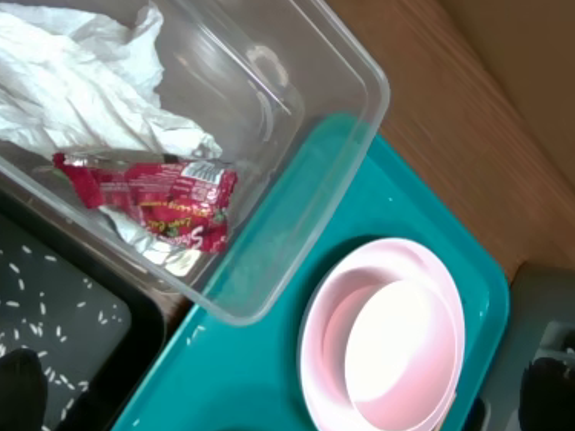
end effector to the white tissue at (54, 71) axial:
8 inches
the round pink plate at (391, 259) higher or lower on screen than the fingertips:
higher
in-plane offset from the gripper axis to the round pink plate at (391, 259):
4 inches right, 7 inches down
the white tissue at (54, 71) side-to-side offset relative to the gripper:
5 inches left
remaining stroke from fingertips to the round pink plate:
12 inches
